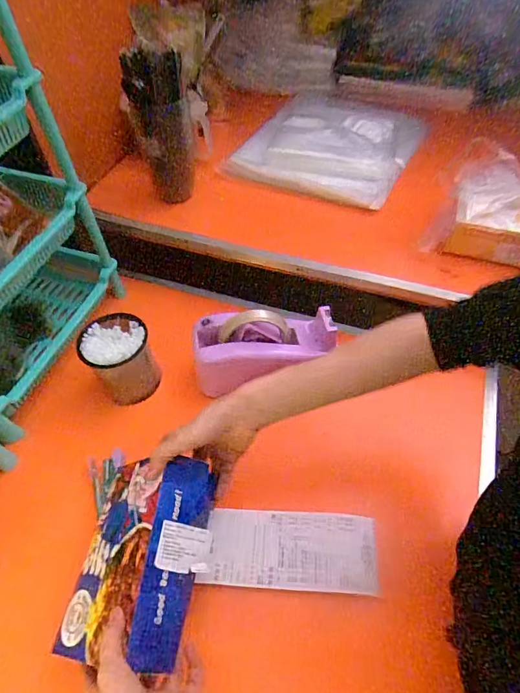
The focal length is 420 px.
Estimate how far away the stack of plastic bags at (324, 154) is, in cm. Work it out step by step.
Opposite edges: (222, 169), (426, 126)
True span ≈ 37.1 cm
Span in the image = √((426 - 222)² + (169 - 126)²) = 208 px
Distance = focal length × true span / span in the image = 420 × 37.1 / 208 = 74.9 cm
